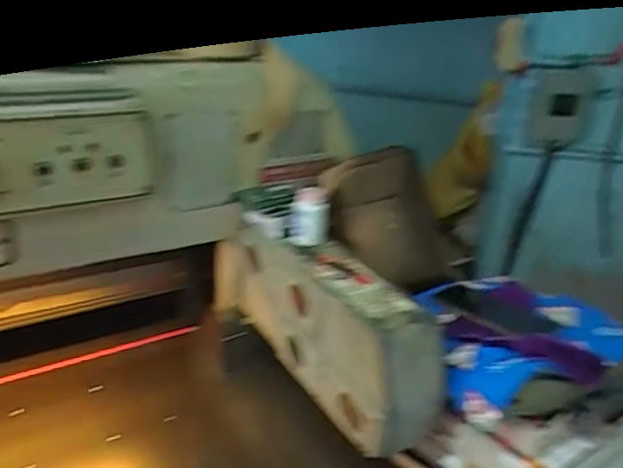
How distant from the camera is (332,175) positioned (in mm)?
911

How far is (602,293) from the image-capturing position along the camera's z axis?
5.766 ft

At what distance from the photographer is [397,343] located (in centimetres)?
63.1

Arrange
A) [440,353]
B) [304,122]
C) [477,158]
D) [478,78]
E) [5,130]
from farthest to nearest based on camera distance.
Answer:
[477,158], [478,78], [304,122], [440,353], [5,130]

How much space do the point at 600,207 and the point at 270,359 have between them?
1.206 m

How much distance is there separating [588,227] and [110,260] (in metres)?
1.431

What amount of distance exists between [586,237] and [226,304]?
1.232 metres

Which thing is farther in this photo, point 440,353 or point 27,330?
point 27,330

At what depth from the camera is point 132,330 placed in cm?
102.0

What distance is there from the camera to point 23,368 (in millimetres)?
944

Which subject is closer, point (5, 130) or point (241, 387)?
point (5, 130)

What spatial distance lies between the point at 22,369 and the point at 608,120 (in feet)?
5.004

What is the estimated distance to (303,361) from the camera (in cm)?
75.9

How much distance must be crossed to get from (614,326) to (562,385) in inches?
7.91

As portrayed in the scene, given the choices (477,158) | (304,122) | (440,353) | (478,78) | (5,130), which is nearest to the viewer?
(5,130)

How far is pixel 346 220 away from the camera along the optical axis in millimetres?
881

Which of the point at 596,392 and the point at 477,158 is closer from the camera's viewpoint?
the point at 596,392

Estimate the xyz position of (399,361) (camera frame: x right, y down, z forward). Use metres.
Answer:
(0.104, 0.151, 0.637)

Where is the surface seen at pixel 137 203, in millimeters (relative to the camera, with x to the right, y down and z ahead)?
(-228, -40, 708)

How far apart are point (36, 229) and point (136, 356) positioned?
0.336 m

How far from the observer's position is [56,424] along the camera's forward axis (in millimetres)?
883

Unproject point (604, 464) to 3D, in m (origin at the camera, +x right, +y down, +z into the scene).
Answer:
(0.375, 0.296, 0.691)

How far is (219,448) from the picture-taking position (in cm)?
84.9
